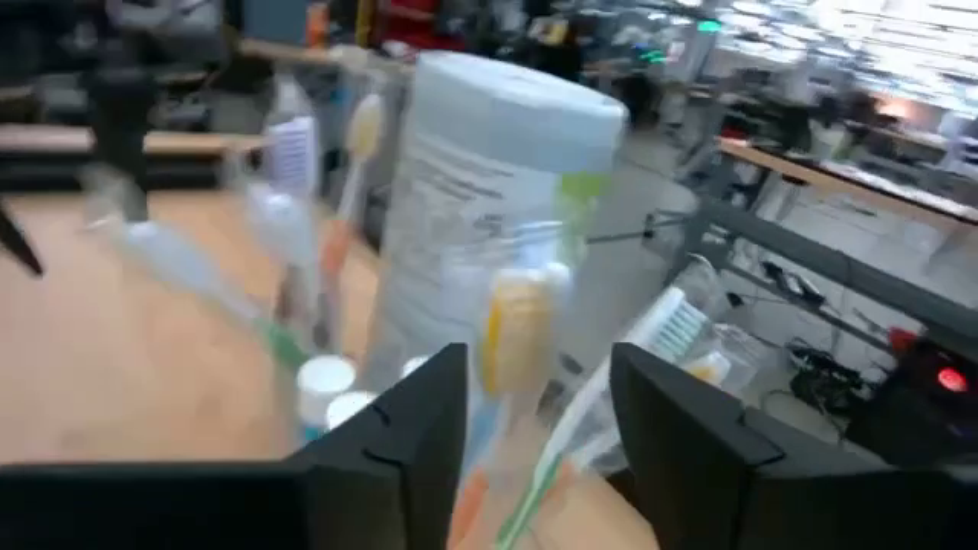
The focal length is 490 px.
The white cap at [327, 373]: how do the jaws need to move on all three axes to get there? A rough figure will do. left 8 centimeters; down 5 centimeters; forward 8 centimeters
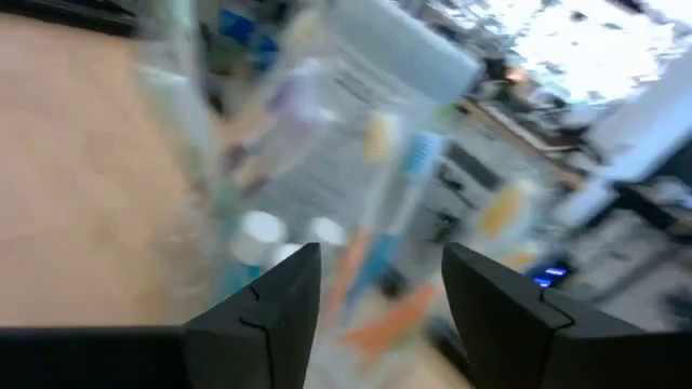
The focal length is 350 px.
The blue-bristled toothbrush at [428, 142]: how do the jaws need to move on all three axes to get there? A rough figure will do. right 4 centimeters; up 1 centimeter; forward 11 centimeters
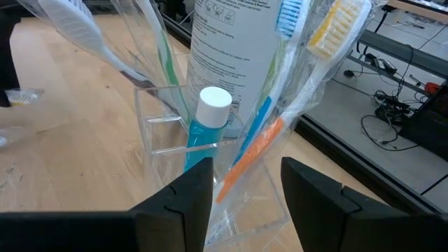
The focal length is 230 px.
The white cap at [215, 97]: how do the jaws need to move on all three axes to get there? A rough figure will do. left 2 centimeters; up 2 centimeters; forward 5 centimeters
